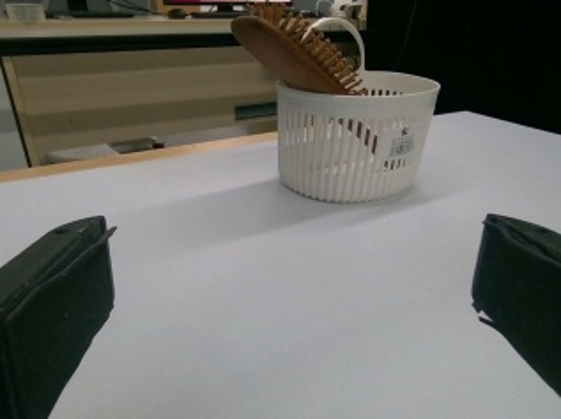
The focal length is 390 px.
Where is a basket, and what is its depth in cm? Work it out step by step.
Location: (353, 137)
Edge pixels: (277, 96), (425, 134)
Apparent size = √((425 - 277)² + (134 - 96)²) = 153 px
Physical size ≈ 13.9 cm
Depth = focal length · physical size / apparent size = 390 · 13.9 / 153 = 35.4 cm
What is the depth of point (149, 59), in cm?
137.0
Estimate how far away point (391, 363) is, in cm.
20.1
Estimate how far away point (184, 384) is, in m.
0.188
